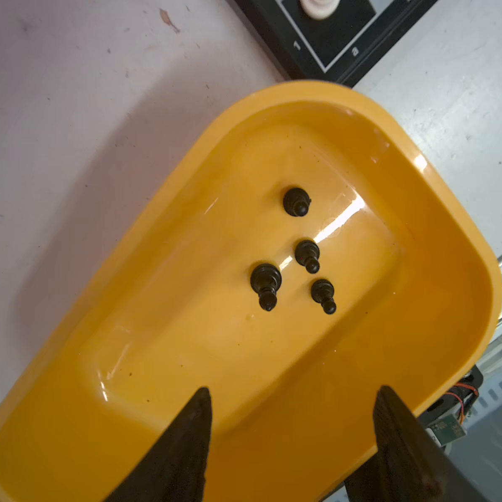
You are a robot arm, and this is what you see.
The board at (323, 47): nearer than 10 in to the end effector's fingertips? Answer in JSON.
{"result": true}
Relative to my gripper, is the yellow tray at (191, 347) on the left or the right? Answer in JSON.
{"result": "left"}
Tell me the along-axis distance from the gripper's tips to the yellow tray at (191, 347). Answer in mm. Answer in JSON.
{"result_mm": 84}
